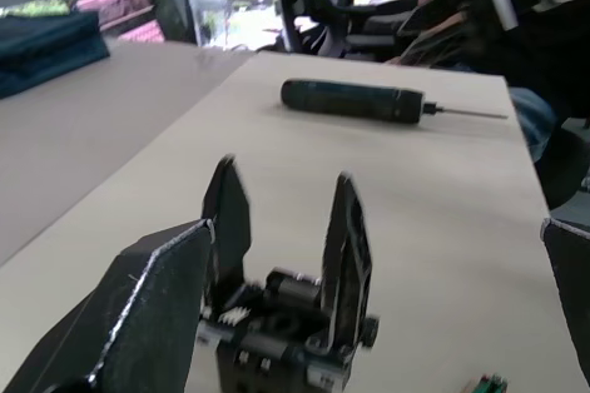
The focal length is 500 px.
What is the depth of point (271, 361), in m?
0.199
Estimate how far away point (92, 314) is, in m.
0.065
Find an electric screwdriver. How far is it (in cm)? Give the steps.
Position in the image: (392, 105)
Endpoints: (281, 92), (506, 117)
Size in pixels = sqrt((506 - 281)**2 + (117 - 92)**2) = 226 px
Physical size ~ 26.8 cm
Distance = focal length * physical size / size in pixels = 500 * 26.8 / 226 = 59.3 cm
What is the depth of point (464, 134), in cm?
54.3
